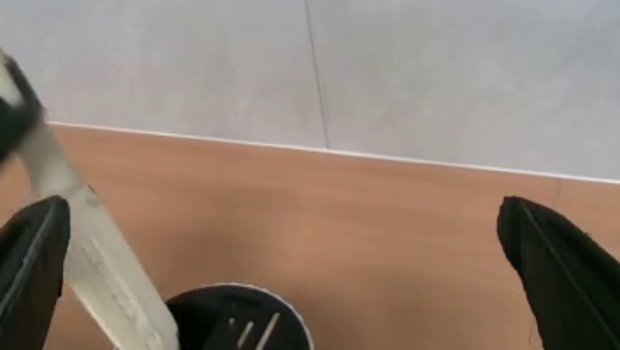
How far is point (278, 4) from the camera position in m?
0.764

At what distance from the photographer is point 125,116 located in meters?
1.030

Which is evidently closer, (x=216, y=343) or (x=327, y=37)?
(x=216, y=343)

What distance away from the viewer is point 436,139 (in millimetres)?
806

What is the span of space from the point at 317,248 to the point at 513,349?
0.841ft

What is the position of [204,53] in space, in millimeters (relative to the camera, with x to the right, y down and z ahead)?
(-160, -180, 862)

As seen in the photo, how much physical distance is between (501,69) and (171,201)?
1.585 feet

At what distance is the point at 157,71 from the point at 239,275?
0.396 meters

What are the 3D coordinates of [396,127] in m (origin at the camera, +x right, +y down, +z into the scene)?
(0.115, -0.064, 0.820)

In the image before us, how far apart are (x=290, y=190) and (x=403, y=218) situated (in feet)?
0.563

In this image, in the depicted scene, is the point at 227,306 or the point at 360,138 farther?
the point at 360,138

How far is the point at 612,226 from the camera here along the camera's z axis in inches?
27.12

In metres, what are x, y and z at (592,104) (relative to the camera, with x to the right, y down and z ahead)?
(0.317, -0.078, 0.698)

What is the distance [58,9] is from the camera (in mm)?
919

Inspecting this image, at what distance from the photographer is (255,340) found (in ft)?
1.246

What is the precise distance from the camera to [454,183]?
78.5 cm

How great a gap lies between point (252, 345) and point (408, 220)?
404mm

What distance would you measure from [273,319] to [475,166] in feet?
1.610

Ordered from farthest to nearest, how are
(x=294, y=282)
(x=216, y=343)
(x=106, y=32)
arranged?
(x=106, y=32) → (x=294, y=282) → (x=216, y=343)

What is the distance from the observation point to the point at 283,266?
0.711 meters

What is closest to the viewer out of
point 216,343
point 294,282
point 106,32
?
point 216,343

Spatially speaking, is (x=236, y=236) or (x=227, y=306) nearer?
(x=227, y=306)

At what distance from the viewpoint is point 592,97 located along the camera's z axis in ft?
2.272
